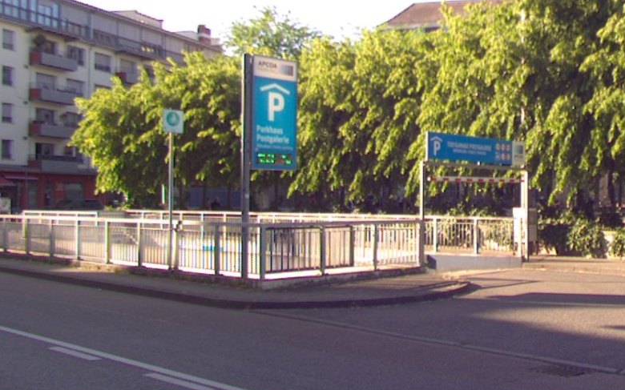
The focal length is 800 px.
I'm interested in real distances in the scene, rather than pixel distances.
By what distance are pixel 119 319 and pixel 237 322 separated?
1628 millimetres

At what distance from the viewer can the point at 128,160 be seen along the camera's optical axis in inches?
1441

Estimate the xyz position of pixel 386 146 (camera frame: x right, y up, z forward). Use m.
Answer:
(2.45, 1.53, 25.94)

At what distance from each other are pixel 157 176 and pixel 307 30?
2224 centimetres

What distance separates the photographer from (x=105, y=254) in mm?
17775

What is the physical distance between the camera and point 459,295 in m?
13.1

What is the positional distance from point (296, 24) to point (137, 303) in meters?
47.2

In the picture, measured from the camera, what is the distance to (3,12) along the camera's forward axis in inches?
2630

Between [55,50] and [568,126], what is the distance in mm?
60982

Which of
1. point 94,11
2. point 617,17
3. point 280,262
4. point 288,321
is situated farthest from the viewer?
point 94,11

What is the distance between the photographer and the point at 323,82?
96.1ft

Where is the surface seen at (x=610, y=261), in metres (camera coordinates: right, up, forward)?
(7.25, -1.58, 18.63)

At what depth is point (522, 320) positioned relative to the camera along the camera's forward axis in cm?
1052

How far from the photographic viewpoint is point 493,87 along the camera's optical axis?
851 inches

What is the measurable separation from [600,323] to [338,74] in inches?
759

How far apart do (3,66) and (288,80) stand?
188 feet

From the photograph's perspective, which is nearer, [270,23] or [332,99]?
[332,99]

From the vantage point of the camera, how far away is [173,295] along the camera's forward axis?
13891mm

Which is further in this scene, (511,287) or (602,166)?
(602,166)

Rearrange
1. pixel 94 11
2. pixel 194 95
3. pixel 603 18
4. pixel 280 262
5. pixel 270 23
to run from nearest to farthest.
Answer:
pixel 280 262 → pixel 603 18 → pixel 194 95 → pixel 270 23 → pixel 94 11

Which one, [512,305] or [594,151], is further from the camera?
[594,151]

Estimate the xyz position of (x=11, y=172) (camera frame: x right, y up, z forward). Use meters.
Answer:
(-22.49, 1.72, 66.00)

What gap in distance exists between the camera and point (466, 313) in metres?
11.4
